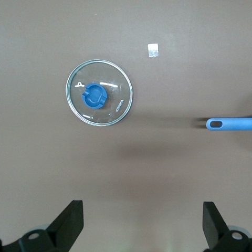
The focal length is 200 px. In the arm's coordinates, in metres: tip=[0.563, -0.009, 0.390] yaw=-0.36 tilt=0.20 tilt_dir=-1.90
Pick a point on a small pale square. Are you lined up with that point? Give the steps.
Small pale square: at (153, 50)
Spot straight below the gripper: (151, 109)
Offset right in the image ~ 0.009 m
Offset up in the image ~ 0.150 m
Image right, in the arm's axes = (cos(yaw), sin(yaw)) = (cos(-0.36), sin(-0.36)) = (0.936, -0.352)
Image up, in the arm's axes = (-sin(yaw), cos(yaw)) = (0.352, 0.936)
Move = offset right * image right + offset up * image up = 0.009 * (0.936, -0.352) + 0.150 * (0.352, 0.936) = (0.061, 0.137) m
New position = tip + move = (0.563, -0.009) + (0.061, 0.137) = (0.624, 0.128) m
Length of the move = sqrt(0.061**2 + 0.137**2) = 0.150 m
Lined up (within 0.02 m)? 0.150 >= 0.02, so no
